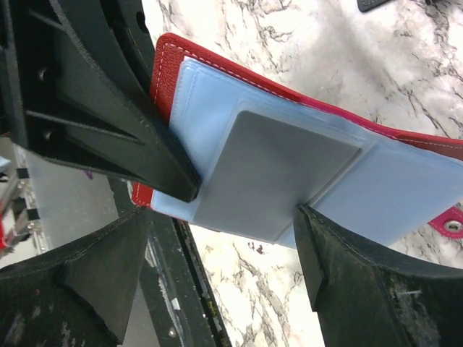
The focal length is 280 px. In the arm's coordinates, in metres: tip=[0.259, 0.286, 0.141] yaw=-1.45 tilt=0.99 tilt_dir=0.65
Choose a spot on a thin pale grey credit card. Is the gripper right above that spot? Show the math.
Thin pale grey credit card: at (273, 164)
Where the gripper would land: (225, 211)
Gap right in the picture ≈ 0.032 m
Gap up in the picture ≈ 0.025 m
Picture right, in the arm's axes = (cos(yaw), sin(yaw)) = (cos(-1.45), sin(-1.45)) = (0.121, -0.993)
Picture up, in the arm's axes = (-sin(yaw), cos(yaw)) = (0.993, 0.121)
Move = gap right × picture right + gap up × picture up = 0.032 × (0.121, -0.993) + 0.025 × (0.993, 0.121) = (0.029, -0.029) m
Goal = tip + move = (0.259, 0.286) + (0.029, -0.029) = (0.288, 0.257) m
Distance to move = √(0.029² + (-0.029)²) = 0.041 m
Lined up (within 0.02 m)? 0.041 ≥ 0.02, so no
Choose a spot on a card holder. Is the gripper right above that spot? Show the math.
Card holder: at (391, 176)
Where the gripper would land: (225, 211)
Gap right in the picture ≈ 0.073 m
Gap up in the picture ≈ 0.018 m
Picture right, in the arm's axes = (cos(yaw), sin(yaw)) = (cos(-1.45), sin(-1.45)) = (0.121, -0.993)
Picture up, in the arm's axes = (-sin(yaw), cos(yaw)) = (0.993, 0.121)
Move = gap right × picture right + gap up × picture up = 0.073 × (0.121, -0.993) + 0.018 × (0.993, 0.121) = (0.027, -0.070) m
Goal = tip + move = (0.259, 0.286) + (0.027, -0.070) = (0.286, 0.216) m
Distance to move = √(0.027² + (-0.070)²) = 0.075 m
Lined up (within 0.02 m)? 0.075 ≥ 0.02, so no
